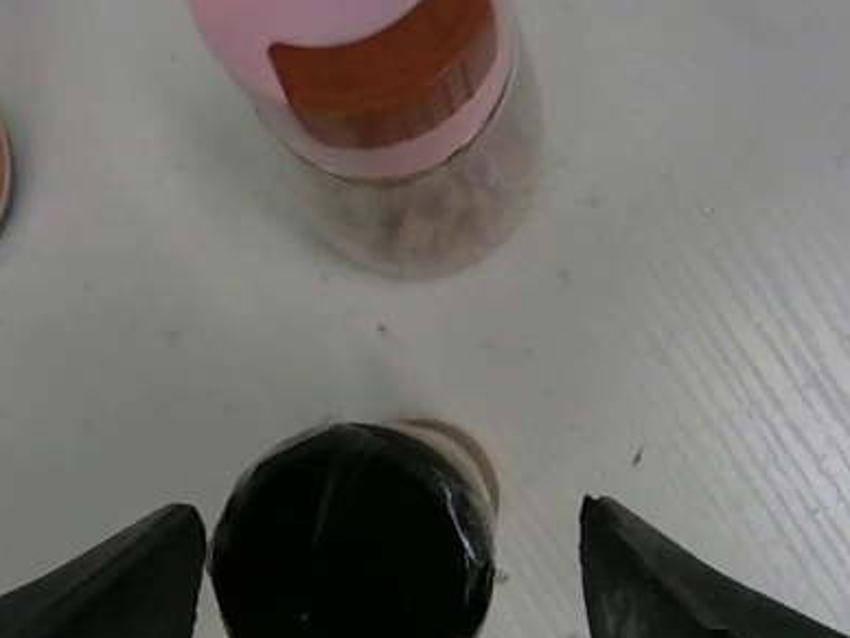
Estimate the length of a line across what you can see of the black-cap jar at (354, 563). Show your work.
Real size ≈ 4.1 cm
Opposite edges: (209, 563), (494, 563)
Size in pixels = 494 - 209 = 285 px
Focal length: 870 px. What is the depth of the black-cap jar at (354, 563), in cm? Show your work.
Distance = focal length × real size / size in pixels = 870 × 4.1 / 285 = 12.5 cm
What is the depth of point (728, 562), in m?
0.22
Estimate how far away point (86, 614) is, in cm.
9.8
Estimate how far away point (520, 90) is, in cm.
22.0
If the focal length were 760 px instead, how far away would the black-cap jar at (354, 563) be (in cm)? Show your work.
Distance = focal length × real size / size in pixels = 760 × 4.1 / 285 = 10.9 cm
